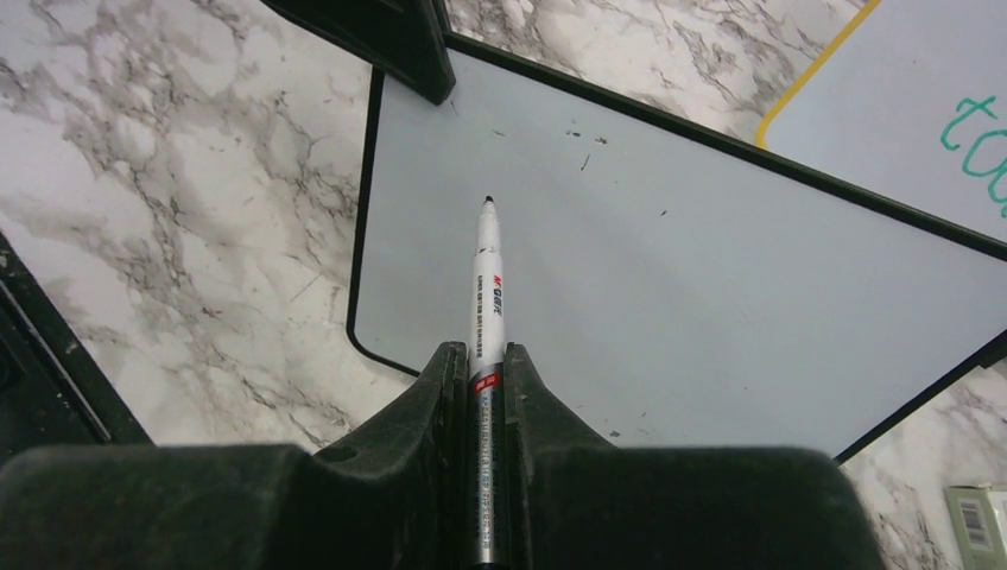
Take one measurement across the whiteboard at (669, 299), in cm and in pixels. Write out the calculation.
True size ≈ 30.3 cm
Opposite edges: (362, 182), (918, 394)
Size in pixels = √((918 - 362)² + (394 - 182)²) = 595 px
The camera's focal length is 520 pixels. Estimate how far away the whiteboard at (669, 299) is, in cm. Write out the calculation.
Distance from the camera = focal length · true size / size in pixels = 520 · 30.3 / 595 = 26.5 cm
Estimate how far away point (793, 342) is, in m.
0.259
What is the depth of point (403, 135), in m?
0.238
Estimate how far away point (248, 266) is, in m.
0.370
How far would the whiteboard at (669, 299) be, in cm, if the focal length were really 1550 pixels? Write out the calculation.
Distance from the camera = focal length · true size / size in pixels = 1550 · 30.3 / 595 = 78.9 cm
